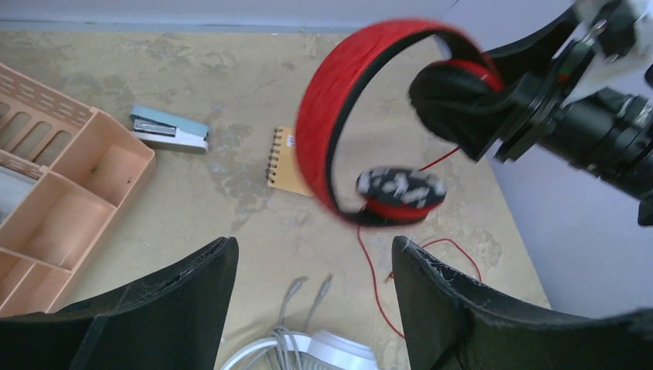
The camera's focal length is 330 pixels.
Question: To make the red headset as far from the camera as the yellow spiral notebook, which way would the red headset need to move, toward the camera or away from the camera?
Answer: away from the camera

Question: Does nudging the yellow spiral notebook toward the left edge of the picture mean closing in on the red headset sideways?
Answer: no

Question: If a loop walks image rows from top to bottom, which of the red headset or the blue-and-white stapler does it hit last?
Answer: the red headset

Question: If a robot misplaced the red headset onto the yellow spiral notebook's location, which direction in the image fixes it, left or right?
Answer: right

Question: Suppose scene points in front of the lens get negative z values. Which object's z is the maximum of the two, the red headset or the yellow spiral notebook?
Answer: the red headset

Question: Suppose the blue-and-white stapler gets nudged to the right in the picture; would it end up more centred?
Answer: yes

